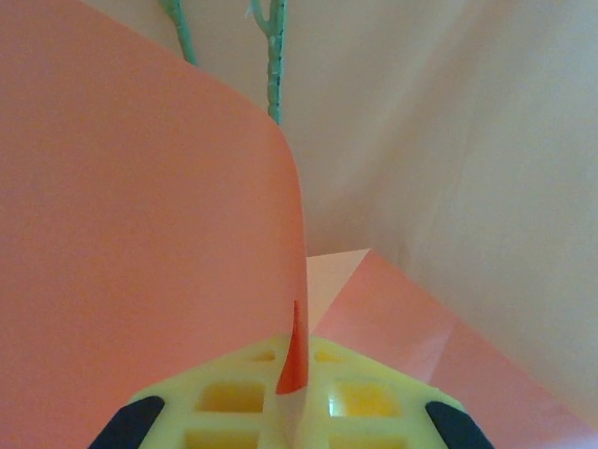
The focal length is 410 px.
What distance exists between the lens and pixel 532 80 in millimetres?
231

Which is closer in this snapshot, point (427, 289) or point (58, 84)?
point (58, 84)

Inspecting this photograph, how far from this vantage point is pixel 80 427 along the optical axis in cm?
17.8

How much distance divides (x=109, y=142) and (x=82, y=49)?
37mm

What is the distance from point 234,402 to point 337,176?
0.490 ft

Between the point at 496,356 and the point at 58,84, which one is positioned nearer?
the point at 58,84

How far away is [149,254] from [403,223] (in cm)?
13.1

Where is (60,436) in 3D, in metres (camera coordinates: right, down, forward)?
(-0.107, 0.095, 0.177)

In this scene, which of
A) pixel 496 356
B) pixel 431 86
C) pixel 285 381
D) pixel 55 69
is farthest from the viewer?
pixel 496 356

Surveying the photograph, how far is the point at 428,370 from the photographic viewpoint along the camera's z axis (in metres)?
0.247

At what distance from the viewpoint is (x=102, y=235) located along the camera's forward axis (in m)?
0.171

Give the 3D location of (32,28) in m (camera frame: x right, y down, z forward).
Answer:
(-0.104, -0.076, 0.157)

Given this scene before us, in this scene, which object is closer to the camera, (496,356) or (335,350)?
(335,350)

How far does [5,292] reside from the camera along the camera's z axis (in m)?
0.165

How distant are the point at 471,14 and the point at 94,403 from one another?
10.34 inches

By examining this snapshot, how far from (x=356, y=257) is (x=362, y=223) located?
0.018 m

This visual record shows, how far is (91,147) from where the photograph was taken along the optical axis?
0.167m

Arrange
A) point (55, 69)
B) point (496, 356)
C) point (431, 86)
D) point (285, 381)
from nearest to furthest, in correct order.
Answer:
point (285, 381), point (55, 69), point (431, 86), point (496, 356)

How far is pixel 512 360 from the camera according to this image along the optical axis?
266mm

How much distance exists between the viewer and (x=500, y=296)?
253mm

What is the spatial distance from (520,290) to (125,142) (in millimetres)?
241

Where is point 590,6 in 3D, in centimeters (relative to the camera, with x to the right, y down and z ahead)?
(16.4, -12.2, 23.3)

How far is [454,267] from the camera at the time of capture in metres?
0.239
